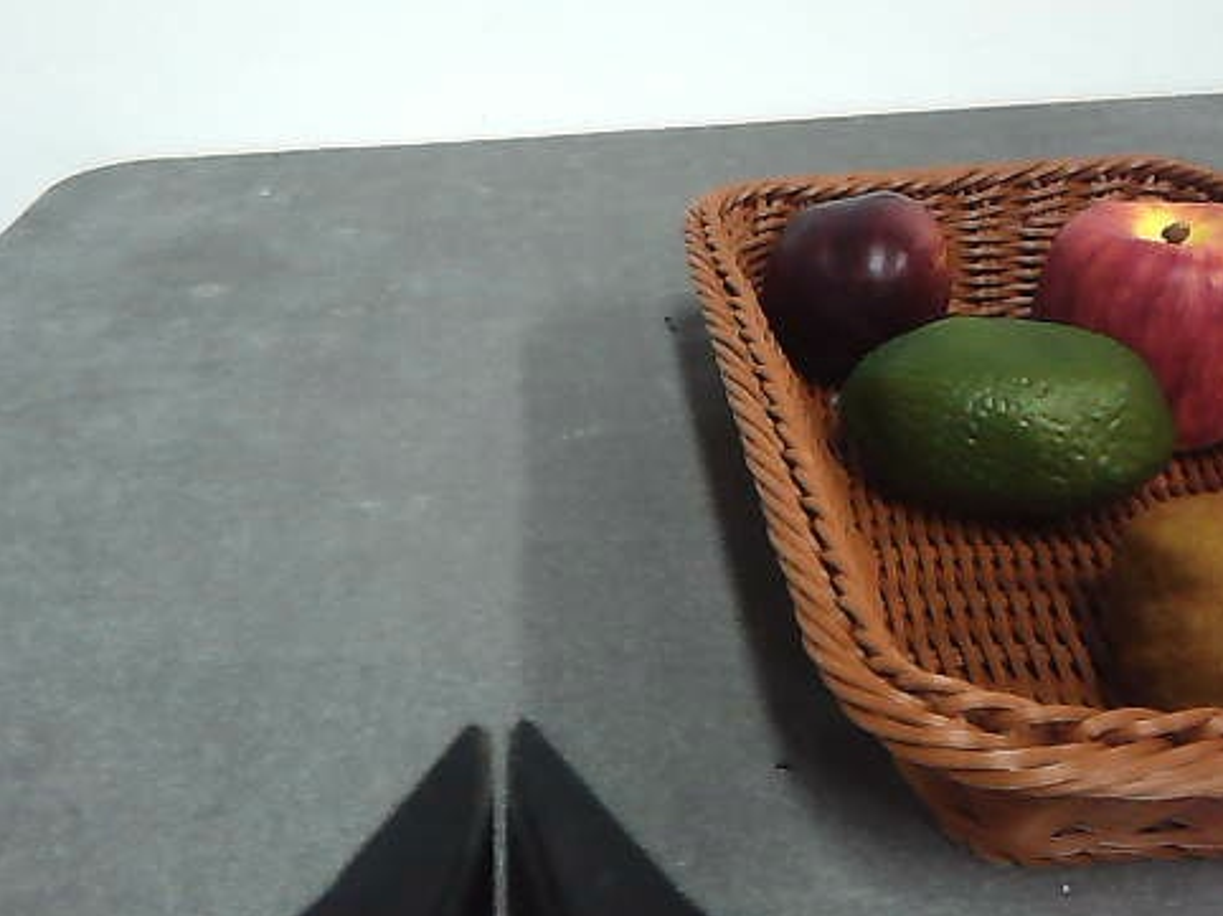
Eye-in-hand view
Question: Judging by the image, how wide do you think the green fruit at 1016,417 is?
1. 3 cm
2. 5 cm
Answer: 2

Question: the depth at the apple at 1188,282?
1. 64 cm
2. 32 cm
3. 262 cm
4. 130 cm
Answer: 2

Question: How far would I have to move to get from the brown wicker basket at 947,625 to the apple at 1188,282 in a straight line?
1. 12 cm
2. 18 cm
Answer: 1

